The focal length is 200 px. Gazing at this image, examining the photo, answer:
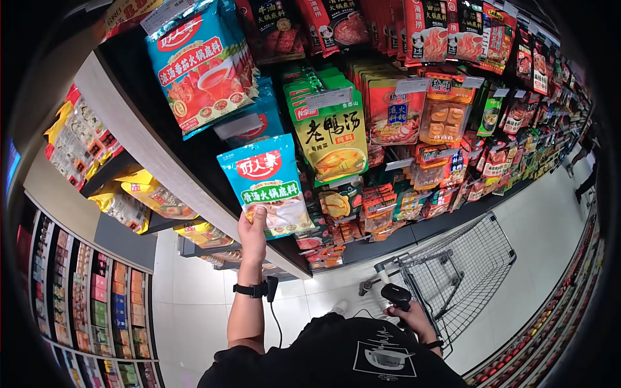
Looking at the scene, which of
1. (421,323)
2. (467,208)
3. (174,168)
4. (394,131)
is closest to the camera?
(174,168)

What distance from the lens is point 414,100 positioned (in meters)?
0.456

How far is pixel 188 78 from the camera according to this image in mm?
253

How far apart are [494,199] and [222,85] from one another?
247.0cm

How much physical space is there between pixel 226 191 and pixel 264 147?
0.198m

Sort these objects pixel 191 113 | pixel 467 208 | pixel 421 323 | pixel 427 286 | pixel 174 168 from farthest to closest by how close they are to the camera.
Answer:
pixel 467 208, pixel 427 286, pixel 421 323, pixel 174 168, pixel 191 113

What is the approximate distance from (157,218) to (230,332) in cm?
46.8

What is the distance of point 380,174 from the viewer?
112.5cm

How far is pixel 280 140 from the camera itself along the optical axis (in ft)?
1.282

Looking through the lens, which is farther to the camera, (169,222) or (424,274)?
(424,274)

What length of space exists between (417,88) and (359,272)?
149.6 centimetres

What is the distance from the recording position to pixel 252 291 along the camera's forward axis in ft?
1.413

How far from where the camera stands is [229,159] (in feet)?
1.284

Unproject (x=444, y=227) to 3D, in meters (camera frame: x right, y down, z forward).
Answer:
(1.205, 0.287, 1.467)

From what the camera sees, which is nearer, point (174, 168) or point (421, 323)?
point (174, 168)

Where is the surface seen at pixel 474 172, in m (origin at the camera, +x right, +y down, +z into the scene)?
(1.102, -0.149, 0.981)

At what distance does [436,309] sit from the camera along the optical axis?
890 millimetres

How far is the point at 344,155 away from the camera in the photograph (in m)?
0.538

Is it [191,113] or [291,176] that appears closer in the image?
[191,113]

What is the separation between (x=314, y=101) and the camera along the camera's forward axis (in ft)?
1.217

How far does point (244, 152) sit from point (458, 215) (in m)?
1.859

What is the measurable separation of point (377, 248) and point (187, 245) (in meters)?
1.326

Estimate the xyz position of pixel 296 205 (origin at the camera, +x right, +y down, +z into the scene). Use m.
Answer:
(-0.030, 0.024, 0.450)
